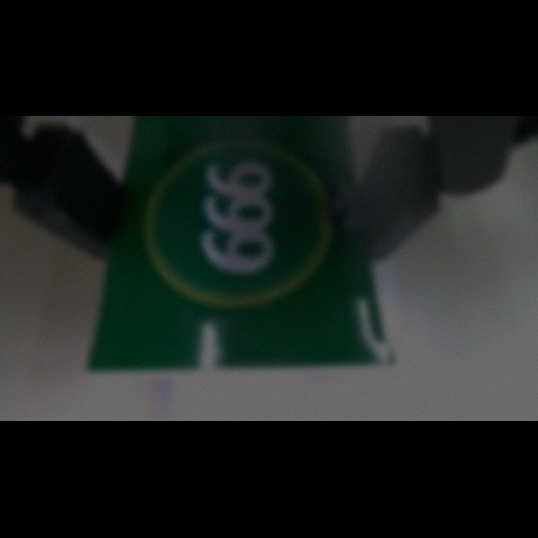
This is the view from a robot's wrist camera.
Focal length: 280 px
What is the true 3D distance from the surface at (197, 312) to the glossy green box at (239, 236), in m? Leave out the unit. 0.023
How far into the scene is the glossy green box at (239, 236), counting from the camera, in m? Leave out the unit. 0.076
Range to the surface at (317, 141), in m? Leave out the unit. 0.087
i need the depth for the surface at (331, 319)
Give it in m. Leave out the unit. 0.071
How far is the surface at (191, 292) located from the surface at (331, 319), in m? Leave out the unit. 0.037
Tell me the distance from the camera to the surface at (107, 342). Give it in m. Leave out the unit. 0.068
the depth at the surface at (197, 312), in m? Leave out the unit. 0.070
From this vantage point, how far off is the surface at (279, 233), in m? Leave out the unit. 0.077
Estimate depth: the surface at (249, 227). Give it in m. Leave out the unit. 0.077
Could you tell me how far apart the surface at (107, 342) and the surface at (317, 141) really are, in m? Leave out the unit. 0.083
